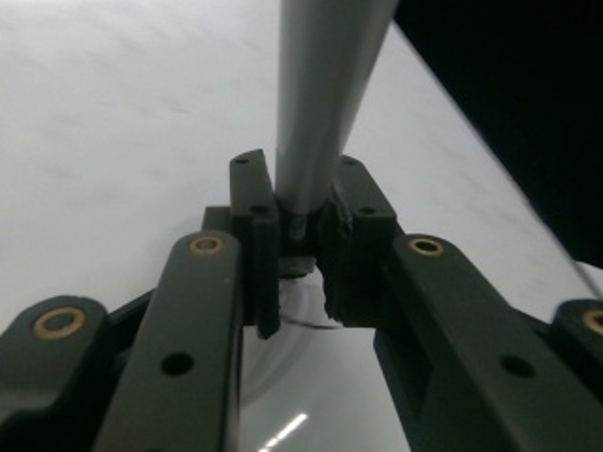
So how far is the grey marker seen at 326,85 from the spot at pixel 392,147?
Estimated: 11.5 centimeters.

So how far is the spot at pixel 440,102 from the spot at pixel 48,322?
Estimated: 19.3 centimeters.

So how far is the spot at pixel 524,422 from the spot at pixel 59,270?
Estimated: 9.1 centimeters.

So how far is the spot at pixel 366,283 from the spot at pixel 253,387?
Estimated: 4.0 centimeters.

